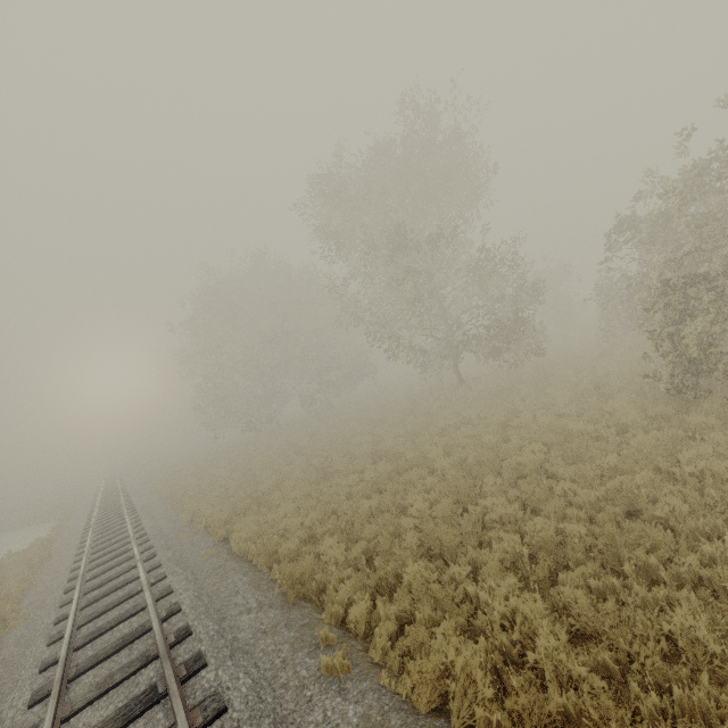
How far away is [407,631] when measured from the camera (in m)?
5.60

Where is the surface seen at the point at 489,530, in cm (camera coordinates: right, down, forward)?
(270, 357, 781)

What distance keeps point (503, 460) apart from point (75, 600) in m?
12.5

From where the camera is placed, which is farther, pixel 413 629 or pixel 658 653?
pixel 413 629

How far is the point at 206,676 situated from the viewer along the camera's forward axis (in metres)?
5.49

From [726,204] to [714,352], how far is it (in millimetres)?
5630

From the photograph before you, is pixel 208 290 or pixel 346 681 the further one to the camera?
pixel 208 290

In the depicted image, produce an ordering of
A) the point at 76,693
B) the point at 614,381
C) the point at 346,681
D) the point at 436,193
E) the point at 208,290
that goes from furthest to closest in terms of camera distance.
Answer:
the point at 208,290 > the point at 436,193 > the point at 614,381 > the point at 76,693 > the point at 346,681

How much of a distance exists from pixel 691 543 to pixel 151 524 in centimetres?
1824

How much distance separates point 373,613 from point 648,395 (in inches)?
427

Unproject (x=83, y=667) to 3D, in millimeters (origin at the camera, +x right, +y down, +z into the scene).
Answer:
(-5221, 5644, 6777)

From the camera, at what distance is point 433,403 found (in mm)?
22031

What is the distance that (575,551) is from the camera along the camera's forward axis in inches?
231

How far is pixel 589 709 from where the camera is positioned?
3.56 metres

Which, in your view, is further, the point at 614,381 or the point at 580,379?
the point at 580,379

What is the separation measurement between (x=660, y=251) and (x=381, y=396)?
22926 millimetres

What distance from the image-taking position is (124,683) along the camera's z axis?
6.00 metres

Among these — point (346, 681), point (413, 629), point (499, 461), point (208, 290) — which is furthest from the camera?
point (208, 290)

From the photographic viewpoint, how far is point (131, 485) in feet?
111

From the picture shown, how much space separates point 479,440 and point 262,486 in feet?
31.7

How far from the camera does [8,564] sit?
1828 centimetres

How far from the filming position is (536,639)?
429 cm
